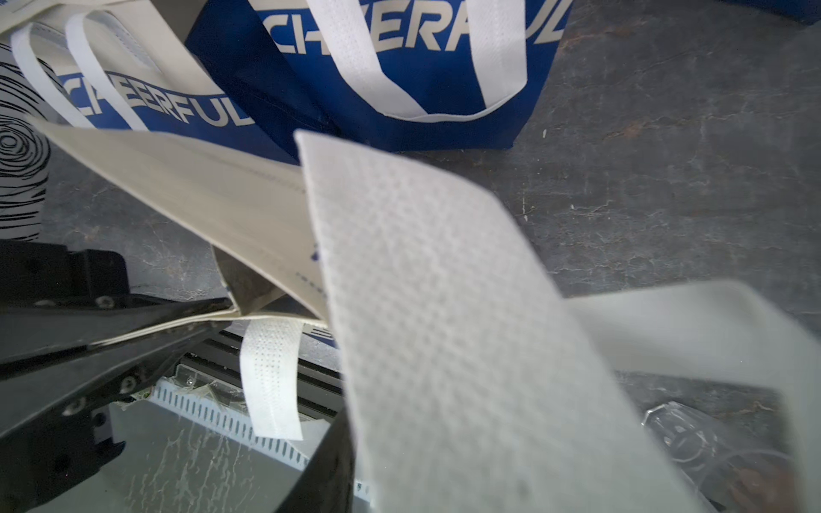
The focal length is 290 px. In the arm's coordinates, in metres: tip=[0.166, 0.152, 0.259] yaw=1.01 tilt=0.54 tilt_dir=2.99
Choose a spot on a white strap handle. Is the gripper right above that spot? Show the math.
White strap handle: at (497, 16)
Going straight down, the gripper lands at: (454, 306)
Offset right in the image ~ 0.034 m
Offset up in the image ~ 0.158 m
Image right, in the arm's axes = (cos(yaw), sin(yaw)) = (cos(1.01), sin(1.01)) = (0.532, 0.847)
Image up, in the arm's axes = (-sin(yaw), cos(yaw)) = (-0.847, 0.532)
Move = offset right * image right + offset up * image up = 0.034 * (0.532, 0.847) + 0.158 * (-0.847, 0.532) = (-0.116, 0.113) m
Goal = tip + move = (0.166, 0.152) + (-0.116, 0.113) = (0.050, 0.265) m
Length of the move = sqrt((-0.116)**2 + 0.113**2) = 0.162 m
Lined up (within 0.02 m)? 0.162 >= 0.02, so no
